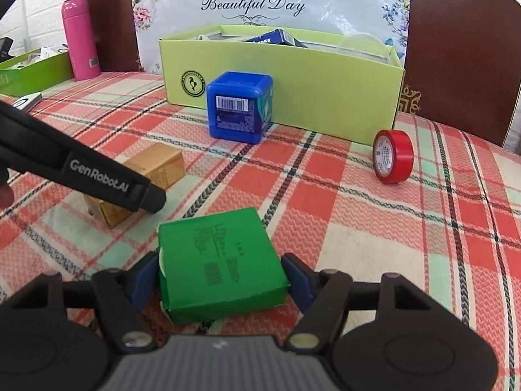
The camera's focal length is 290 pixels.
Is the width of the green box at (219, 262) above 10 centimetres?
no
which is nearer, the green box at (219, 262) or the pink bottle at (79, 40)
green box
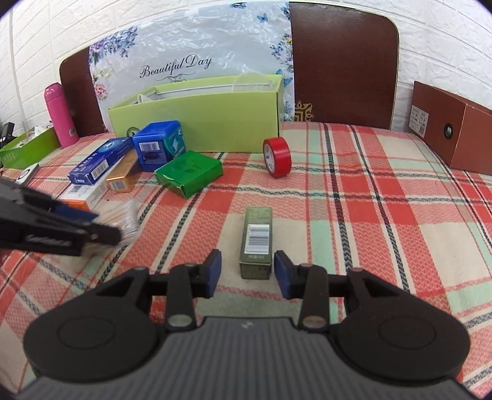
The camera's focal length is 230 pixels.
which is nearer, the green box at (189, 172) or the open lime-green box at (200, 123)
green box
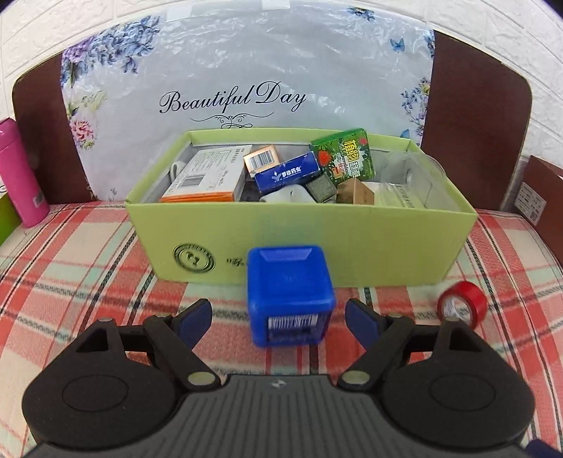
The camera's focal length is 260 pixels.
which is nearer, the blue plastic cube at (289, 282) or the green cardboard box at (387, 247)
blue plastic cube
